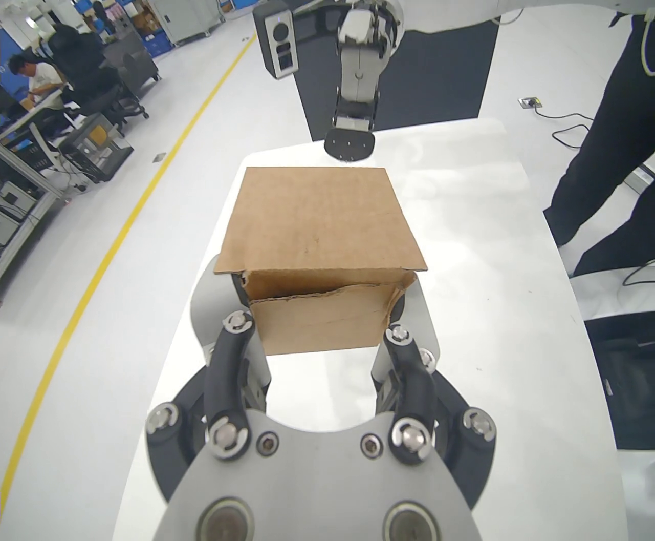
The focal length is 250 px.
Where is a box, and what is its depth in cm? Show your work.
Pixel: (324, 250)
Edges: (217, 261), (423, 261)
Size in pixels = 423 - 217 = 206 px
Physical size ≈ 8.3 cm
Distance = focal length × physical size / size in pixels = 250 × 8.3 / 206 = 10.1 cm
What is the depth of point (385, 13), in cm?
23.4
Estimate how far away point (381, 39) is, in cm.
22.6
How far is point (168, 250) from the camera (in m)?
1.543
